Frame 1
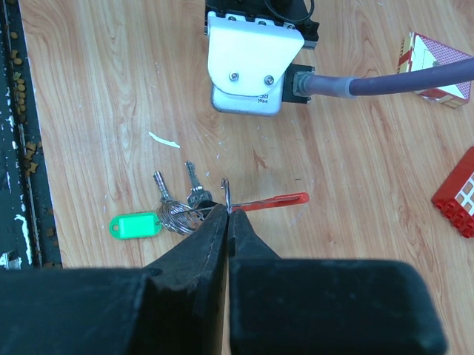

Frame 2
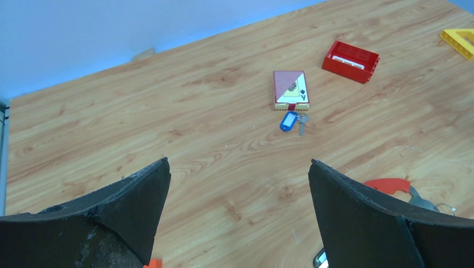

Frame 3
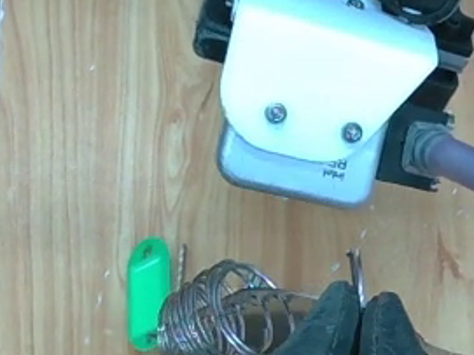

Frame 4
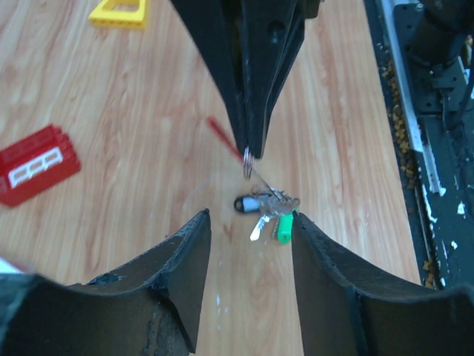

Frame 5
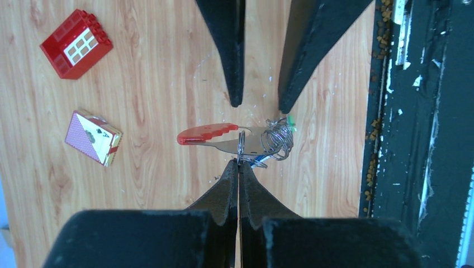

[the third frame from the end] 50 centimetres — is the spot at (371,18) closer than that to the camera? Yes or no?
yes
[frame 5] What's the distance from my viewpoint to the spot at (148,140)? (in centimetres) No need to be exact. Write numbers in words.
forty-two centimetres
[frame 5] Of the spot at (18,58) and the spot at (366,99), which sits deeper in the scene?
the spot at (18,58)
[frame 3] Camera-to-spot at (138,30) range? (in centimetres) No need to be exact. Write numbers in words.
thirty-six centimetres
